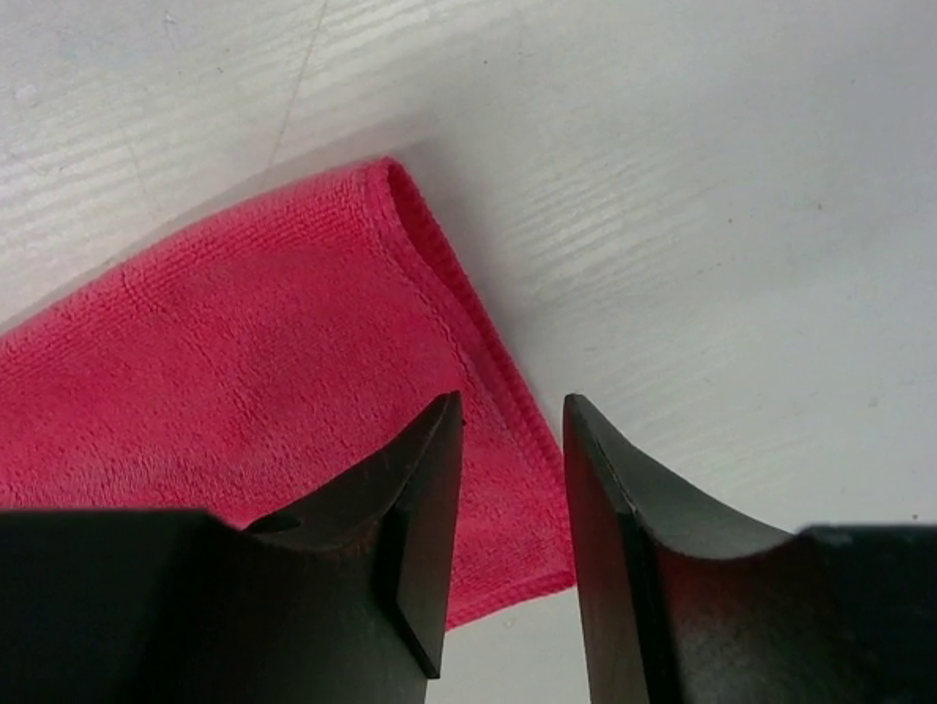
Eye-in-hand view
Question: In which direction and by how much should the end effector translate sideways to align with the pink towel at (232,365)?
Answer: Maybe 0.075 m left.

Question: What's the camera depth reading for the pink towel?
Answer: 0.166 m.

